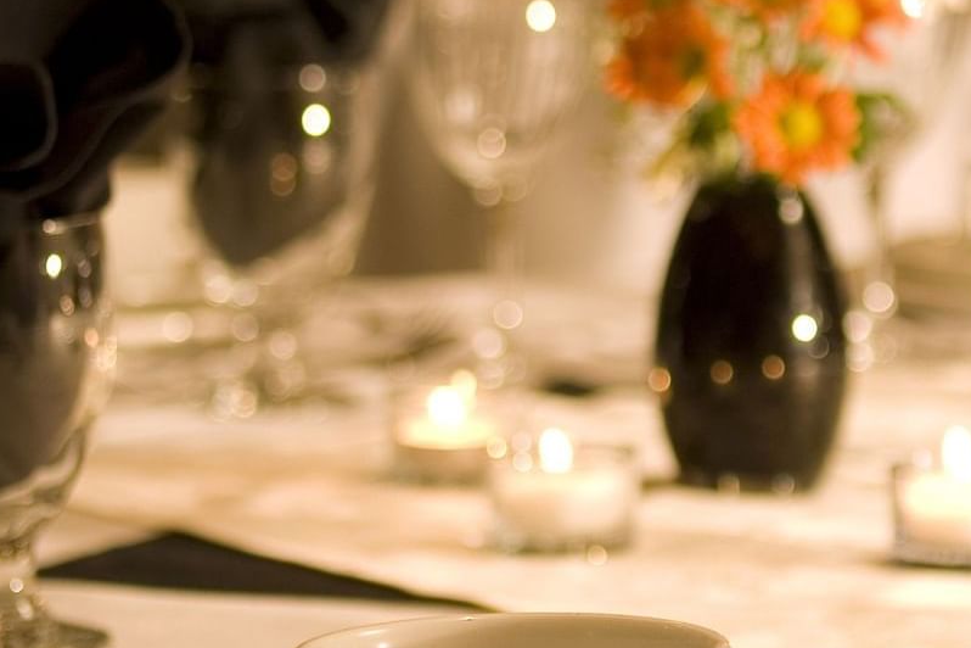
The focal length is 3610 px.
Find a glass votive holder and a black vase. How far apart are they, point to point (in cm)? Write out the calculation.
Glass votive holder: at (562, 493), depth ≈ 131.0 cm
Black vase: at (752, 339), depth ≈ 141.8 cm
Offset in the image plane ≈ 8.9 cm
Depth offset = 141.8 − 131.0 = 10.8 cm
Straight-line distance = √(offset in the image plane² + depth offset²) = √(8.9² + 10.8²) = 14.0 cm
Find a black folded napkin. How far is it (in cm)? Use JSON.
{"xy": [16, 99], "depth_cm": 122.5}
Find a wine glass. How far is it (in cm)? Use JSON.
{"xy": [12, 447], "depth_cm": 120.9}
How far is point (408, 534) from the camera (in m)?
1.352
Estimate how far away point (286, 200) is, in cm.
154.2
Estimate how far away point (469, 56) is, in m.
1.596
